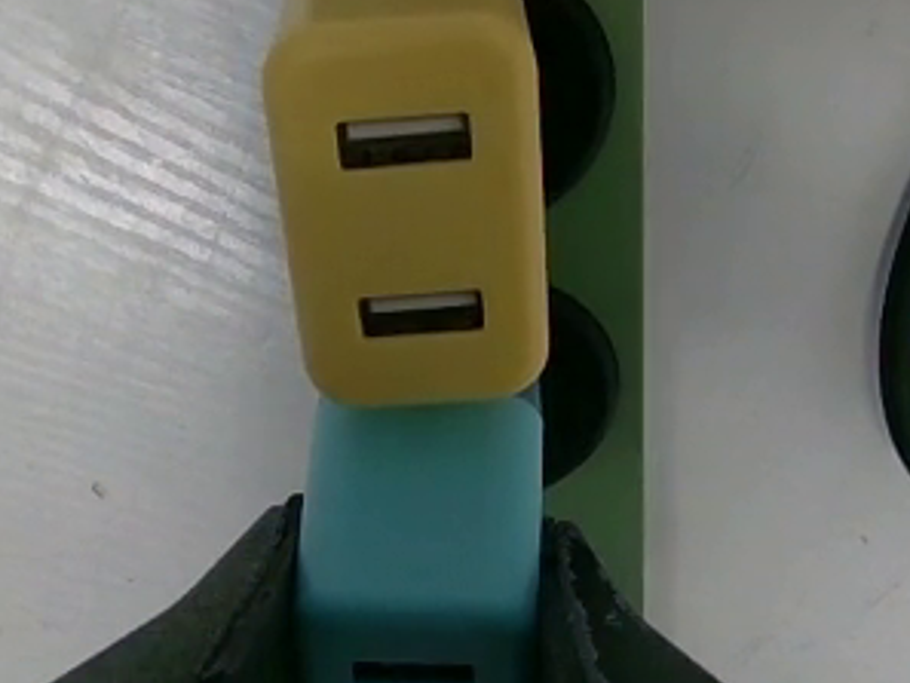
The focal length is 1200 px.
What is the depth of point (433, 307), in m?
0.123
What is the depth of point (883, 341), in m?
0.206
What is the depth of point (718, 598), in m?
0.239
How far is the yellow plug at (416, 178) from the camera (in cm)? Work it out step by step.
Actual size: about 2.5 cm
Opposite edges: (280, 187), (540, 170)
Size in the image = sqrt((540 - 280)^2 + (187 - 170)^2) = 261 px
Distance = focal length * actual size / size in the image = 1200 * 2.5 / 261 = 11.5 cm
